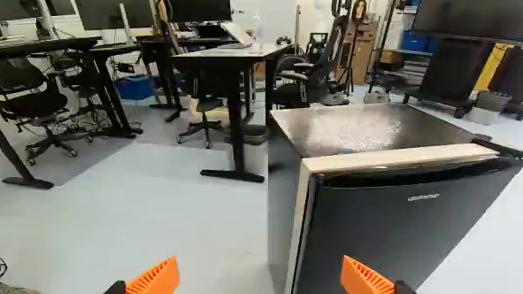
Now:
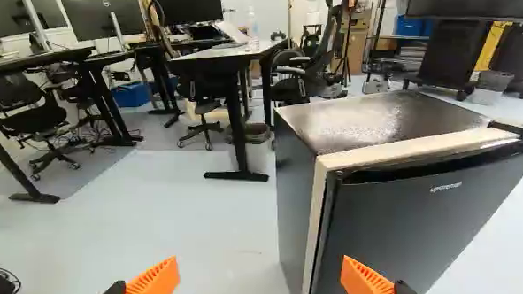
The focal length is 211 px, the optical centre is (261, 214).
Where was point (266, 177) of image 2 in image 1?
[262, 178]
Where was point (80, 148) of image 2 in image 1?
[79, 136]
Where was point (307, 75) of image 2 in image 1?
[310, 82]
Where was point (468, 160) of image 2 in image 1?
[449, 173]
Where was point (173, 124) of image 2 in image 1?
[174, 119]
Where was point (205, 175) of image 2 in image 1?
[202, 173]
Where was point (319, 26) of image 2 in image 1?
[325, 34]
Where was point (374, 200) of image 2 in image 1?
[355, 205]
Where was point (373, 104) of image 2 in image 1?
[365, 114]
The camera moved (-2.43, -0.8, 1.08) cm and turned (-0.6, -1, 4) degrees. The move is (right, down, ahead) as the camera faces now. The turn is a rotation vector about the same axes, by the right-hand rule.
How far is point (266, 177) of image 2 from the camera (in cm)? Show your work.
Same point in image 1: (262, 178)
Lens distortion: small
Corrected for the turn = (262, 178) rotated by (0.6, 1, -4) degrees = (263, 176)
Parallax in x = 263 - 266 = -3 px, too small to triangulate
Depth ≈ 171.9 cm
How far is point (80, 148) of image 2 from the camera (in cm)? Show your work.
Same point in image 1: (79, 136)
Lens distortion: small
Corrected for the turn = (79, 136) rotated by (0.6, 1, -4) degrees = (80, 147)
Parallax in y = 147 - 148 = -1 px, too small to triangulate
Depth ≈ 262.8 cm
